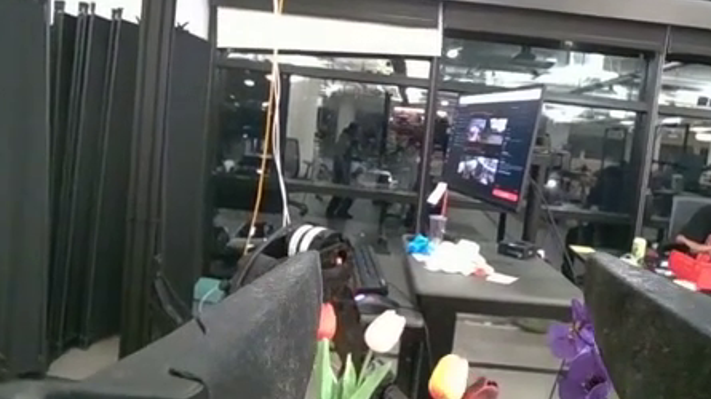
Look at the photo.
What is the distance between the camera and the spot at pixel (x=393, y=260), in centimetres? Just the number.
169.3

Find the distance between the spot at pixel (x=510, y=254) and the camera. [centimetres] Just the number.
162.0

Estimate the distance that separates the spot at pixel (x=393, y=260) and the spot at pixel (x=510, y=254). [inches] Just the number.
14.8

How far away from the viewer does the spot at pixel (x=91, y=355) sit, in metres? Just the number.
2.839

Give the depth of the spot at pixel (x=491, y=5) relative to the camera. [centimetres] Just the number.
333.1

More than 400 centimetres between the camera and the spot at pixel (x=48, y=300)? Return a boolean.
False

